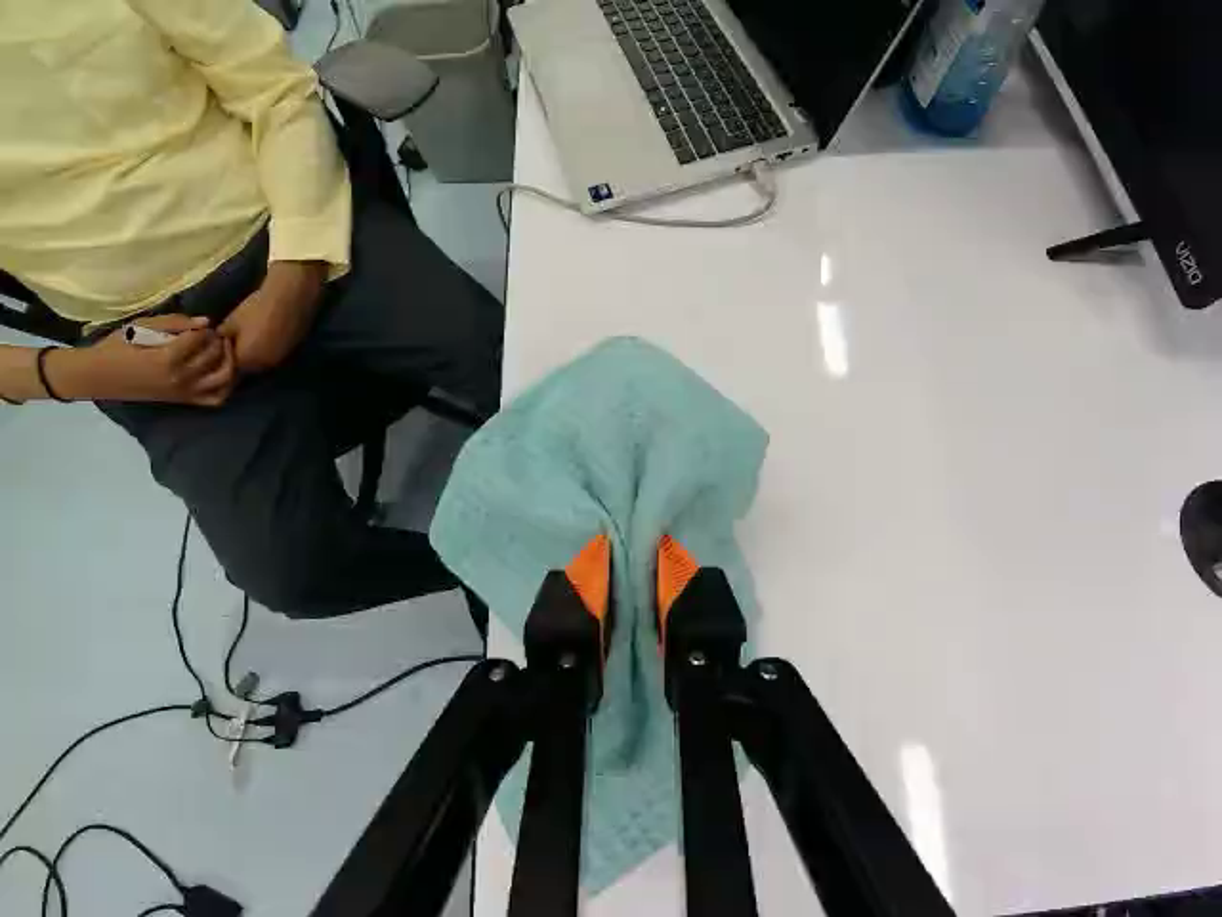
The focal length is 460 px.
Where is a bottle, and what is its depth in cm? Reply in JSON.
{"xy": [969, 48], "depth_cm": 35.0}
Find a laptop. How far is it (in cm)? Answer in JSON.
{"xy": [669, 96], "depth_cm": 42.9}
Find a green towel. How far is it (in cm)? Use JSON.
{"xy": [621, 447], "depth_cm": 18.9}
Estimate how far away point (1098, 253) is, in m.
0.364
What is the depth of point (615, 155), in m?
0.407
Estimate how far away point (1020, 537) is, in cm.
29.1
